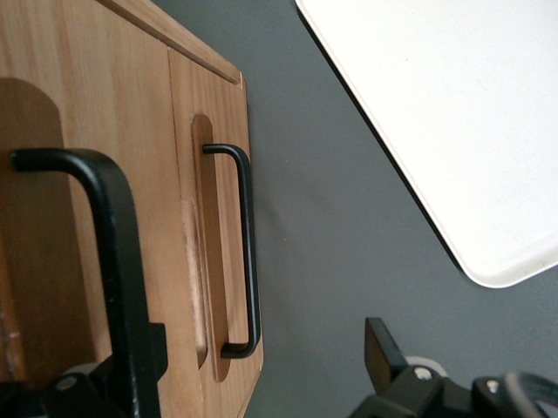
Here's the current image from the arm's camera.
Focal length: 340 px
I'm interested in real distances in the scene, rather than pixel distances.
Question: How distant is the spot at (168, 310) from the spot at (477, 20)? Don't use digits.
Answer: thirty-seven centimetres

Question: Does the spot at (168, 310) appear deeper in the image than the spot at (522, 21)? (Y/N)
Answer: N

Question: How far off is the spot at (106, 234) from whoever took this picture? Don't use digits.
Answer: ten centimetres

Question: So how far away from us is the spot at (477, 20) in this picture? Don't use digits.
Answer: thirty-two centimetres

